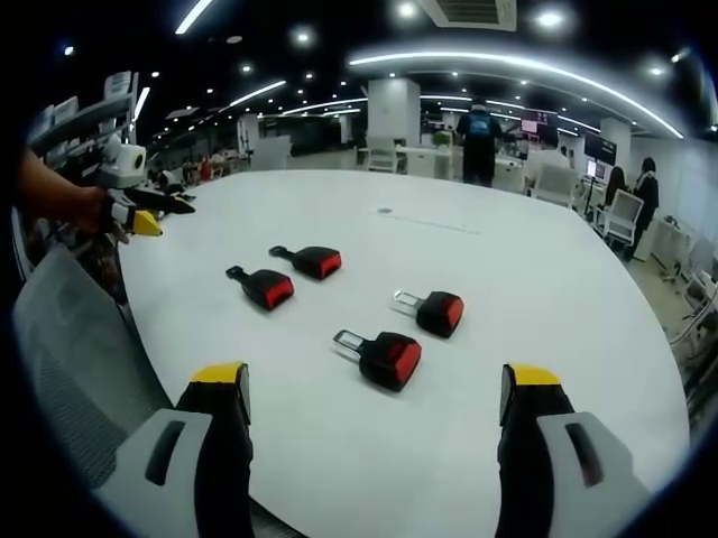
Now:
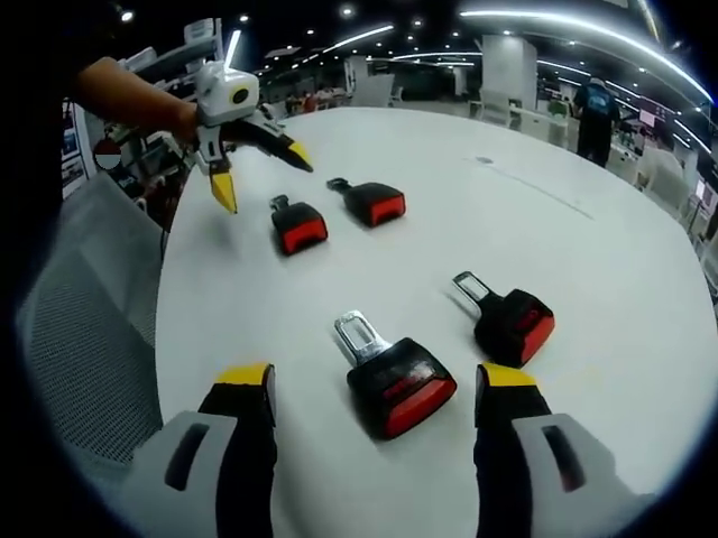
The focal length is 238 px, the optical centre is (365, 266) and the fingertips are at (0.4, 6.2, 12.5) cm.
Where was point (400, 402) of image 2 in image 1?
[398, 360]
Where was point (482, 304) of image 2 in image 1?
[416, 306]
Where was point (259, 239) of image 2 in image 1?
[237, 304]
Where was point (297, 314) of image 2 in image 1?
[300, 345]
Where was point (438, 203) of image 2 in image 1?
[360, 253]
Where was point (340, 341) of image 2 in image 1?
[340, 350]
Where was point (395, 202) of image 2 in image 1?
[335, 258]
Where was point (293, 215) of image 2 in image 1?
[265, 279]
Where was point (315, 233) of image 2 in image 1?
[286, 290]
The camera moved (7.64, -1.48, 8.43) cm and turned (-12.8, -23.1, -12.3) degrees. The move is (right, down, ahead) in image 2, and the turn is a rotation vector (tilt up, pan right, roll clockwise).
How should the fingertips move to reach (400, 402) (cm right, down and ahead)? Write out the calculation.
Match in image 1: (398, 360)
Lens distortion: large, but it has little effect on this depth
Without the rotation = (398, 360) rotated by (12.8, 23.1, 12.3) degrees = (483, 326)
Disparity in x = 483 - 400 = 83 px
Pixels from centre = 483 - 365 = 118 px
Depth = (focal length · move right - pixels from centre · move ahead) / disparity = (238 · 7.64 - 118 · 8.43) / 83 = (1818.32 - 994.74) / 83 = 823.58 / 83 = 9.9 cm
Right of the camera ≈ 1.7 cm
Down from the camera ≈ 6.5 cm
From the fingertips = (right, down, depth) - fingertips = (1.7, 6.5, 9.9) - (0.4, 6.2, 12.5) = (1.3, 0.3, -2.6) cm
Would closing now pinch that exact spot? maybe
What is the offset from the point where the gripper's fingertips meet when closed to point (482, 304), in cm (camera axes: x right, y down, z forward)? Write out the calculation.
Match in image 1: (416, 306)
Lens distortion: too large to triangulate
Estimated depth ≈ 15.6 cm
Right of the camera ≈ 8.5 cm
Down from the camera ≈ 2.7 cm
From the fingertips = (right, down, depth) - fingertips = (8.5, 2.7, 15.6) - (0.4, 6.2, 12.5) = (8.1, -3.5, 3.1) cm
Would closing now pinch that exact spot? no
